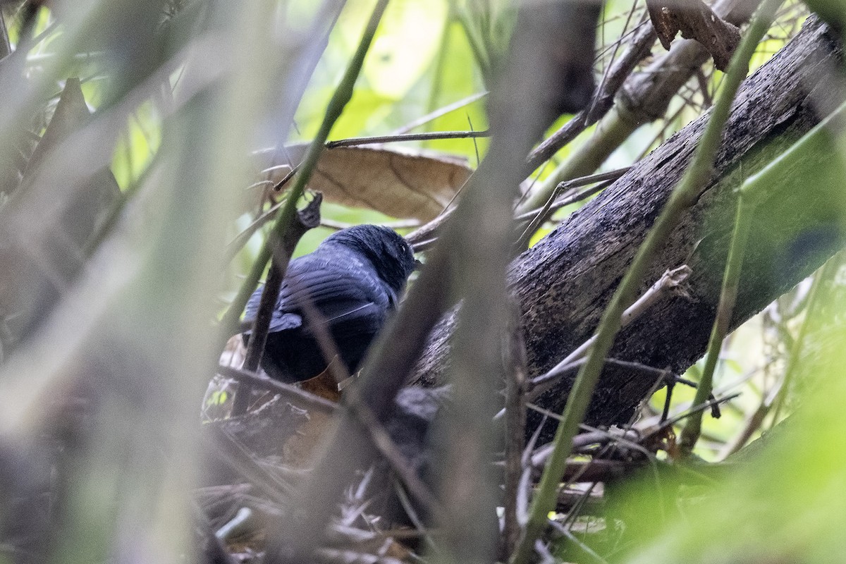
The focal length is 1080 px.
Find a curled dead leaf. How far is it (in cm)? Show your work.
Pixel: (381, 178)
Edge pixels: (266, 166), (461, 185)
Apparent size = √((461 - 266)² + (185 - 166)²) = 196 px
Actual size ≈ 11.6 cm
Depth = focal length × actual size / apparent size = 1080 × 11.6 / 196 = 63.9 cm
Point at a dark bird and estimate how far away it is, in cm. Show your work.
Pixel: (335, 297)
Edge pixels: (265, 370), (398, 235)
Apparent size = √((398 - 265)² + (370 - 235)²) = 190 px
Actual size ≈ 10.7 cm
Depth = focal length × actual size / apparent size = 1080 × 10.7 / 190 = 60.8 cm
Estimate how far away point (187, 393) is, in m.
0.313
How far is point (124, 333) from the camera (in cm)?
32.5
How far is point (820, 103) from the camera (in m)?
0.449
